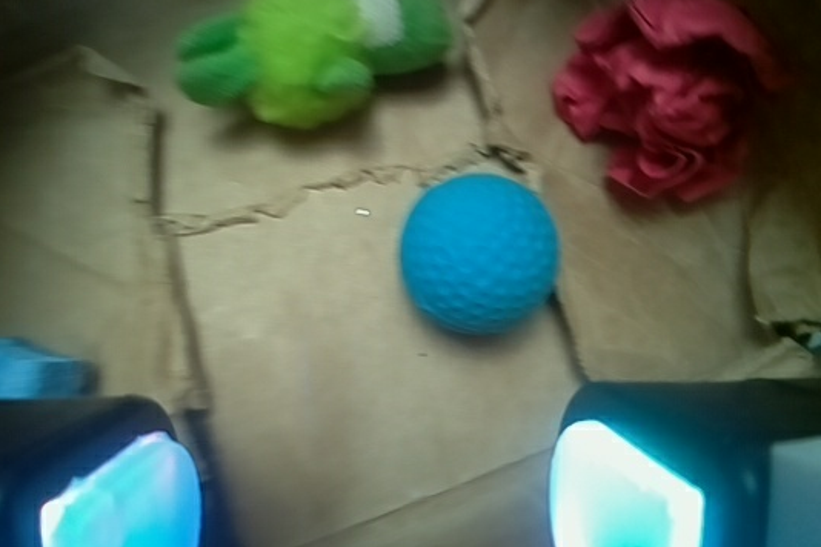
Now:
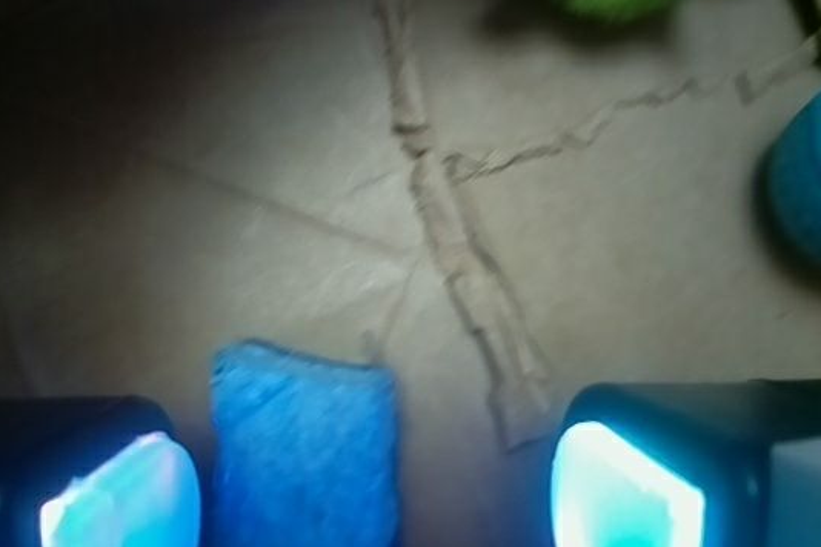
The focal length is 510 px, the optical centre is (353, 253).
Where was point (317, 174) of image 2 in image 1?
[74, 228]
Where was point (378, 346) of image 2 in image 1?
[95, 350]
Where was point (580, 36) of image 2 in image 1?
[287, 137]
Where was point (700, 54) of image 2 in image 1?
[384, 151]
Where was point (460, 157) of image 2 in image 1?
[174, 222]
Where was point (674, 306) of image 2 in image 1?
[328, 340]
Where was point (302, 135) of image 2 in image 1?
[69, 201]
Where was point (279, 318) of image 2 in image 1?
[32, 325]
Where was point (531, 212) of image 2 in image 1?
[225, 263]
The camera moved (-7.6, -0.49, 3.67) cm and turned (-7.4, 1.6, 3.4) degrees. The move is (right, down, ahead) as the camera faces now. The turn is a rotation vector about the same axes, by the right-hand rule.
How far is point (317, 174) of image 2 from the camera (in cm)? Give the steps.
Match in image 1: (74, 228)
Lens distortion: small
Without the rotation = (74, 228) rotated by (7.4, -1.6, -3.4) degrees = (48, 178)
Shift in x = 48 - 317 = -269 px
Pixels from centre = 48 - 353 = -305 px
Depth = (focal length * move right - pixels from centre * move ahead) / shift = (510 * (-7.6) - (-305) * 3.67) / (-269) = (-3876 - (-1119.35)) / (-269) = -2756.65 / (-269) = 10.2 cm
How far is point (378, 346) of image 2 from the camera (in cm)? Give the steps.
Match in image 1: (95, 350)
Lens distortion: small
Without the rotation = (95, 350) rotated by (7.4, -1.6, -3.4) degrees = (86, 299)
Shift in x = 86 - 378 = -292 px
Pixels from centre = 86 - 353 = -267 px
Depth = (focal length * move right - pixels from centre * move ahead) / shift = (510 * (-7.6) - (-267) * 3.67) / (-292) = (-3876 - (-979.89)) / (-292) = -2896.11 / (-292) = 9.9 cm
